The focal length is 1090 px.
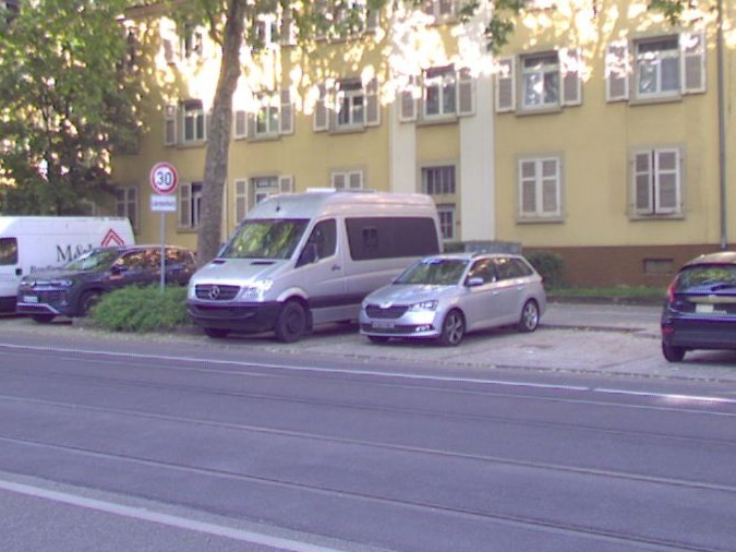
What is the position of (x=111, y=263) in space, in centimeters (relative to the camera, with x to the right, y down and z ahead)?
(-589, -30, 2475)

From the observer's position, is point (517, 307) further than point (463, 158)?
No

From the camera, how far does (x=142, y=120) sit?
39.8 meters

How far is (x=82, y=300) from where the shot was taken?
2267cm

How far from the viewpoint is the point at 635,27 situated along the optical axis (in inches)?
1127

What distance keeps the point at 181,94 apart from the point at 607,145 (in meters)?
16.4

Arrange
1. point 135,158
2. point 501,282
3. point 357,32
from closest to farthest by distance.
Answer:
point 501,282 < point 357,32 < point 135,158

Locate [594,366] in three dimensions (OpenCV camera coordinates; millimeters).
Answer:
(3075, 1178, 15033)

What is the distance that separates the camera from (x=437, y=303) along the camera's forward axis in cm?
1743

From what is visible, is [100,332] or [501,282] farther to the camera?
[100,332]

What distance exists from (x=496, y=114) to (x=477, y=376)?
18.8 metres

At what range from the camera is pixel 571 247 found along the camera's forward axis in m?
29.9

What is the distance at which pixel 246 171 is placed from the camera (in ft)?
121

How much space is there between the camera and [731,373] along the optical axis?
1381cm

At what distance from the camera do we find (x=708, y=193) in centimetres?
2764

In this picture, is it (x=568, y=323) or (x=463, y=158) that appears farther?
(x=463, y=158)

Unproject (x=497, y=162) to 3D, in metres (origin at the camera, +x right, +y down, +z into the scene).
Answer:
(3.68, -3.18, 31.14)

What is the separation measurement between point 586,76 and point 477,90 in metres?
3.33

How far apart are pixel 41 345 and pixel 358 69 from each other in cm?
1805

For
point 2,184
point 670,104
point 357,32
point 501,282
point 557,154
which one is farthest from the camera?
point 2,184

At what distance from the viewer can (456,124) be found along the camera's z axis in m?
31.8

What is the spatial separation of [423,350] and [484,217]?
1435cm

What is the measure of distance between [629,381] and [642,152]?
1668 centimetres
